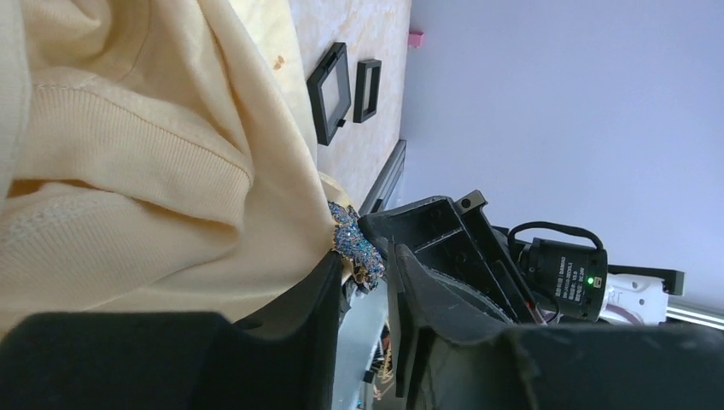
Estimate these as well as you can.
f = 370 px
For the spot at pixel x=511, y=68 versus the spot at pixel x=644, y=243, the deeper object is the spot at pixel x=644, y=243.
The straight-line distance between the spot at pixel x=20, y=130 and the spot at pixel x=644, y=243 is 39.2 inches.
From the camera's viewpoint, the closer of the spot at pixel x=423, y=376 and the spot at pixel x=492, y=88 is the spot at pixel x=423, y=376.
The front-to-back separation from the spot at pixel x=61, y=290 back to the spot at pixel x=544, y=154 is 25.7 inches.
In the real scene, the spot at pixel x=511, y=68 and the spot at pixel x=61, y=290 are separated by 28.8 inches, point to point.
